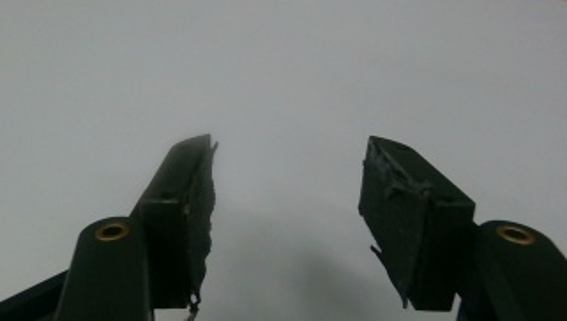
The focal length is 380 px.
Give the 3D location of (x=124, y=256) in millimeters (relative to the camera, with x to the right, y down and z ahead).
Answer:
(-27, 16, 63)

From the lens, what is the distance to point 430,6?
308 mm

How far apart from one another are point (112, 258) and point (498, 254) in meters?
0.06

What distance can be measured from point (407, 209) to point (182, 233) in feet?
0.15

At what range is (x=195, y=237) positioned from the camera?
7.9cm

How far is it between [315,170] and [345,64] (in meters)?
0.09

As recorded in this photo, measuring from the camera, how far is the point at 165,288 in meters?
0.08

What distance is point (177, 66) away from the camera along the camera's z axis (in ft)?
0.79

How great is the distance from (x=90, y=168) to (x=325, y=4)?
214mm

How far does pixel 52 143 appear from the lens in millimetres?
193

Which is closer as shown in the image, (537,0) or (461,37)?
(461,37)

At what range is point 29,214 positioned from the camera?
16.7cm

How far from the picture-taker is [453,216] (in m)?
0.07

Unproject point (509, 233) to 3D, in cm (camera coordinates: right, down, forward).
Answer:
(4.1, 1.3, 7.3)

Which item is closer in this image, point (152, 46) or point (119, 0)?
point (152, 46)

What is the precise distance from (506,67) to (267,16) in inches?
6.52

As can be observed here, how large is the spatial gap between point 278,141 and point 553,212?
136 millimetres

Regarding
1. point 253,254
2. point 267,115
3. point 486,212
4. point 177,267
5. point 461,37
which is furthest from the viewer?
point 461,37

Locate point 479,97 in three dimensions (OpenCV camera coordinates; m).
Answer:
(0.118, -0.038, 0.242)

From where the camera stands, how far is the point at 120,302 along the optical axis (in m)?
0.05

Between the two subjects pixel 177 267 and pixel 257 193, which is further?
pixel 257 193

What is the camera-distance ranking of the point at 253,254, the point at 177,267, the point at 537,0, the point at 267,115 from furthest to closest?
the point at 537,0
the point at 267,115
the point at 253,254
the point at 177,267

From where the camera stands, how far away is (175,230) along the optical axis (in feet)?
0.24
